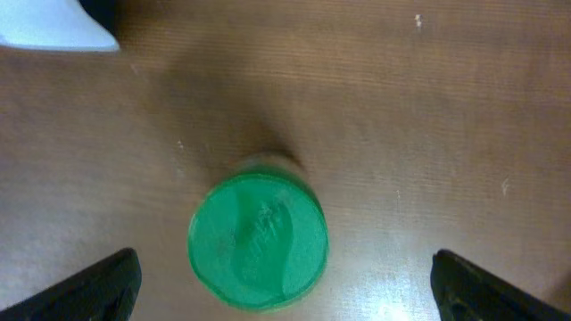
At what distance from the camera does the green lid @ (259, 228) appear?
0.13 meters
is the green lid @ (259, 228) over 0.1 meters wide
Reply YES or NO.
NO
